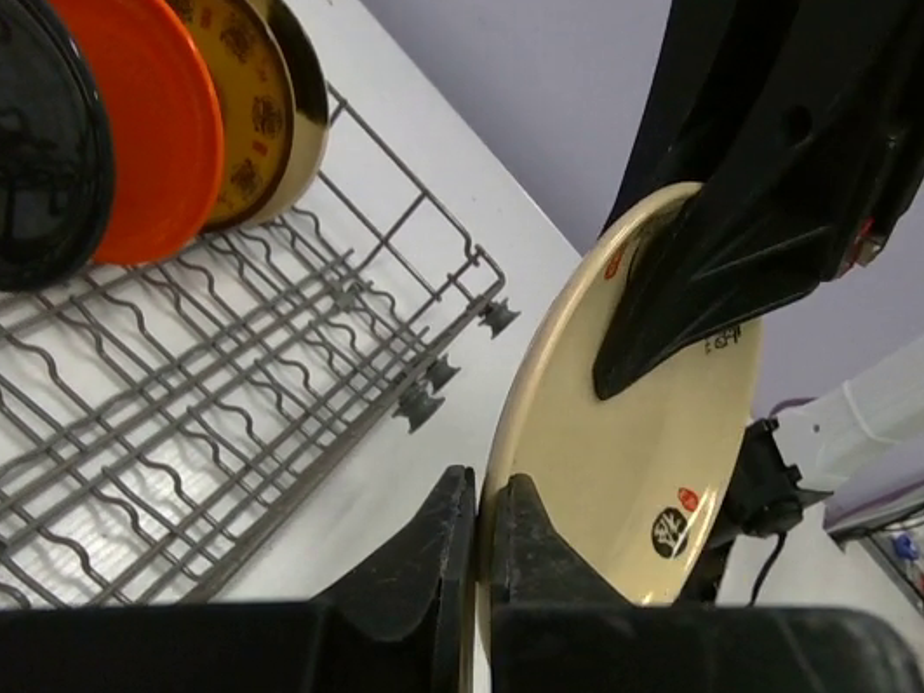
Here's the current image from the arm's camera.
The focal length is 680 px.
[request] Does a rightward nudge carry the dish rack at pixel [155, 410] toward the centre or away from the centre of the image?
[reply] toward the centre
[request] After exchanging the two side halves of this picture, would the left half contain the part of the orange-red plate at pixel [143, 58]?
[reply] no
